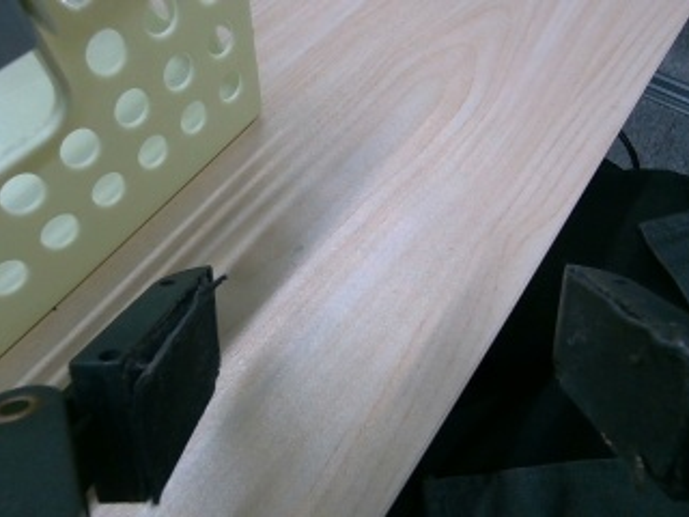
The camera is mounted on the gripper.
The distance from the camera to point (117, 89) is 10.3 cm.
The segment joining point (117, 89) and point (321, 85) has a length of 8.1 cm.
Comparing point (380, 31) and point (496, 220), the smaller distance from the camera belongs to point (496, 220).
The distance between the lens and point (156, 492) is 6.6 cm.
